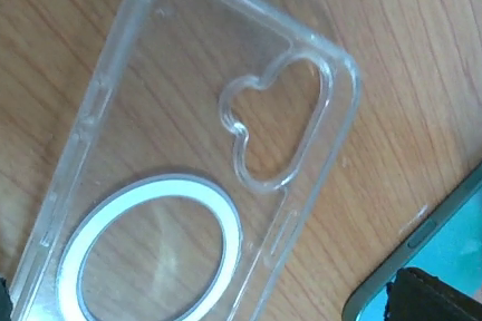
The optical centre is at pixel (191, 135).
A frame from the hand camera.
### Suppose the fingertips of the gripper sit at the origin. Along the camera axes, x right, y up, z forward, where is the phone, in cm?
[13.5, -1.1, 11.3]

